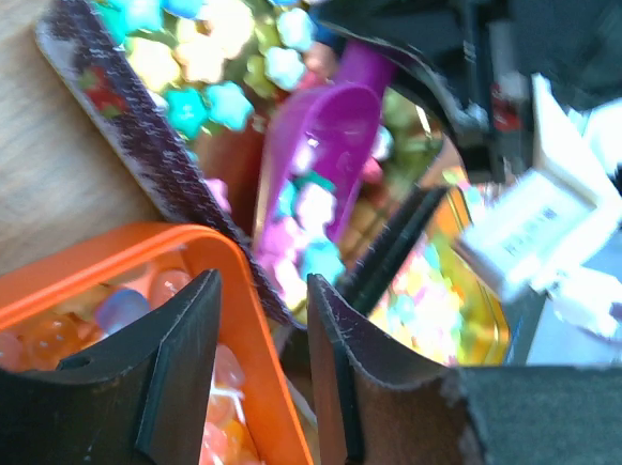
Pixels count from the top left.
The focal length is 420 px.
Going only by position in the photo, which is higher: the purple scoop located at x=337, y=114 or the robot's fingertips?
the purple scoop located at x=337, y=114
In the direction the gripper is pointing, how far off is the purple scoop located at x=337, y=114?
98 mm
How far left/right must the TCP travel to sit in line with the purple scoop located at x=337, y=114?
right: 35 mm
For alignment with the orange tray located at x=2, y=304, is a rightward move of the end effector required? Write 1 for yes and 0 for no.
0
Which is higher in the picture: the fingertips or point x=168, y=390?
the fingertips
